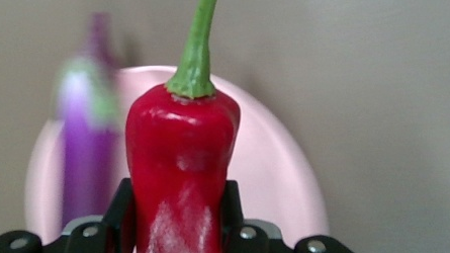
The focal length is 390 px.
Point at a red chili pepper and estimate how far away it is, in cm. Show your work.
Position in the image: (183, 122)
Endpoints: (125, 133), (236, 134)
Size in the image = sqrt((236 - 125)^2 + (134 - 133)^2) = 111 px
True size ≈ 3.9 cm
Distance = focal length * true size / size in the image = 390 * 3.9 / 111 = 13.7 cm
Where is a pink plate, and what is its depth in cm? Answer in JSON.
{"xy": [271, 168], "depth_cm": 23.9}
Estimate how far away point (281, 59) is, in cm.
24.7
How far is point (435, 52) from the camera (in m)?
0.219
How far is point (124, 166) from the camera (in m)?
0.231
